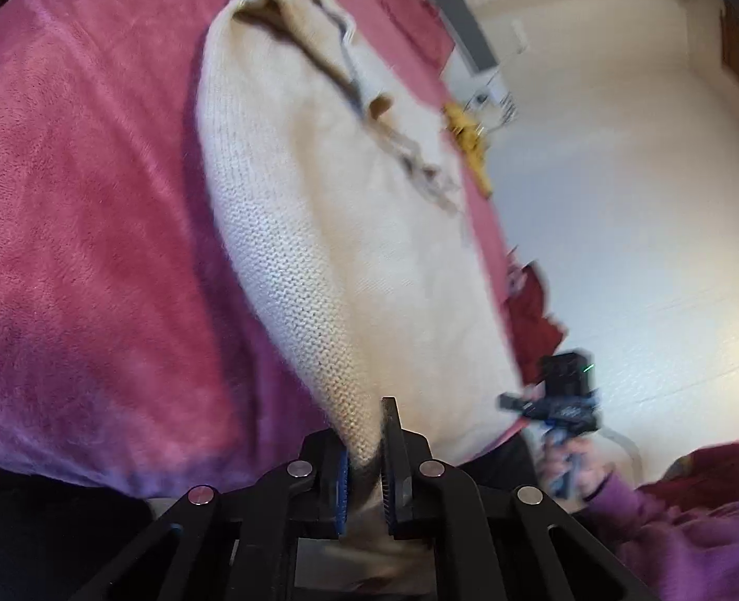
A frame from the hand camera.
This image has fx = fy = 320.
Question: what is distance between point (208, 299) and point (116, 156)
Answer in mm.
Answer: 70

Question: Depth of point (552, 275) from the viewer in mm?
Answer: 1605

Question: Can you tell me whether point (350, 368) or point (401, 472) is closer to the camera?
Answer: point (401, 472)

